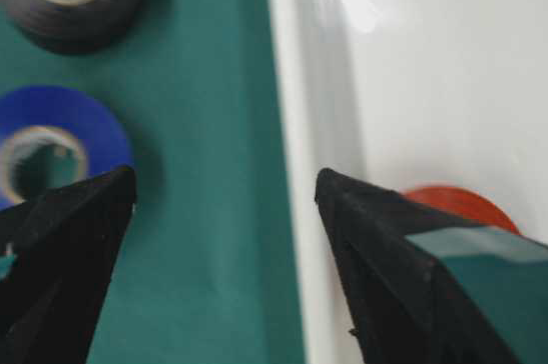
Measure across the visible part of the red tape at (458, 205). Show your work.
True size ~ 4.2 cm
Edge pixels: (415, 187), (511, 219)
Apparent size = sqrt((511 - 415)**2 + (219 - 187)**2) = 101 px
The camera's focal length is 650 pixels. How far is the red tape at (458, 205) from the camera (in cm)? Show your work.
Depth = focal length * true size / apparent size = 650 * 4.2 / 101 = 27.0 cm
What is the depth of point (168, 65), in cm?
30.9
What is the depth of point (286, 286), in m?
0.282
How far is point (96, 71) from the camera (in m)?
0.307
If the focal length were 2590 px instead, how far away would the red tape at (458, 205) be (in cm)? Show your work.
Depth = focal length * true size / apparent size = 2590 * 4.2 / 101 = 107.7 cm
